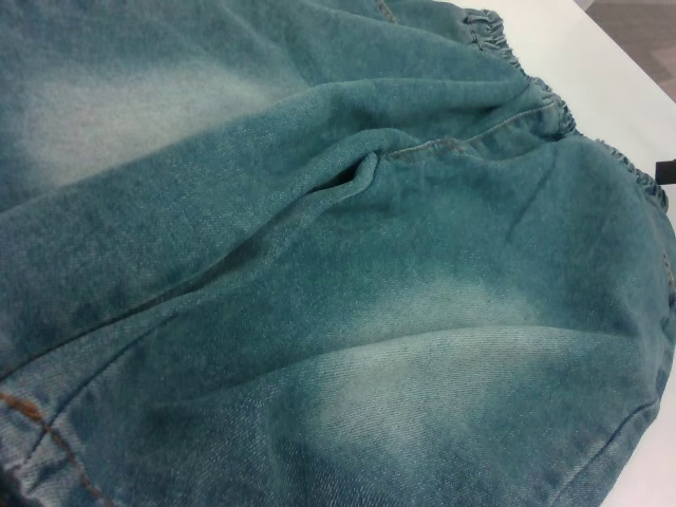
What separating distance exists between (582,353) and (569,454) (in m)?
0.051

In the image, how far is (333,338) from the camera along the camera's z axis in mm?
263

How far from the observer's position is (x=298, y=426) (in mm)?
225

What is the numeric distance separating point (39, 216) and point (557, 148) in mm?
332

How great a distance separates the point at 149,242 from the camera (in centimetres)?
21.4

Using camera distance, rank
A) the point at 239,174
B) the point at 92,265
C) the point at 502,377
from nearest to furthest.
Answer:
the point at 92,265
the point at 239,174
the point at 502,377

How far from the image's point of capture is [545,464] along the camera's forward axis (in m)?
0.282

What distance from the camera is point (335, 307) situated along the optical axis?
274 mm

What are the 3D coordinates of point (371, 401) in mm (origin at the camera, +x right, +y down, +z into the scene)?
(15, 56, 249)

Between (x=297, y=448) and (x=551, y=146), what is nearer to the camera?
(x=297, y=448)

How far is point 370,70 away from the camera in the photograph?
0.399 meters

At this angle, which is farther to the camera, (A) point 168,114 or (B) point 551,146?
(B) point 551,146

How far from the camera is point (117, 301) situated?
20.5cm

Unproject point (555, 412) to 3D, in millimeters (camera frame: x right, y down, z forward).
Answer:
(105, 73, 305)

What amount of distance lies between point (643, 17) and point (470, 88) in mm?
3695

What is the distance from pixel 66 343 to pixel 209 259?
0.057m

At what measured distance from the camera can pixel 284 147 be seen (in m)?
0.284

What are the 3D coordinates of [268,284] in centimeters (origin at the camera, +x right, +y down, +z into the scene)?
(-2.5, 1.1, 26.1)

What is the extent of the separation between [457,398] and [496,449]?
1.01 inches

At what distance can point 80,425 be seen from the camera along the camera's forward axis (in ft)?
0.602

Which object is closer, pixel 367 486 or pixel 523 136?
pixel 367 486

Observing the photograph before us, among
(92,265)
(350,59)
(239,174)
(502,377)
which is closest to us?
(92,265)

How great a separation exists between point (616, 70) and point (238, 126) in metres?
0.590
